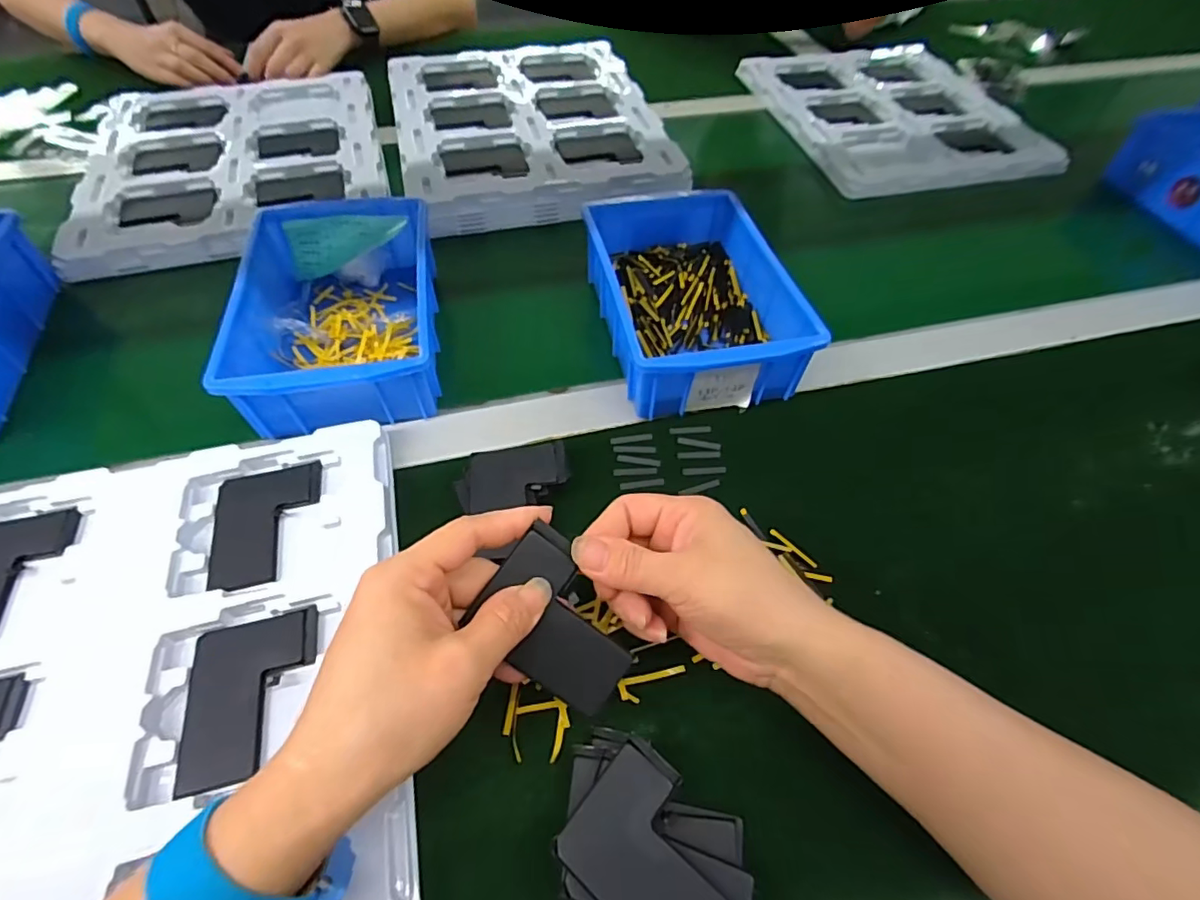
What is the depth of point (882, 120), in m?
0.73
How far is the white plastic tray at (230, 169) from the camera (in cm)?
59.5
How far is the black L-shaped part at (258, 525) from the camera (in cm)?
34.0
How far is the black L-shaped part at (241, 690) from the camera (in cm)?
28.5
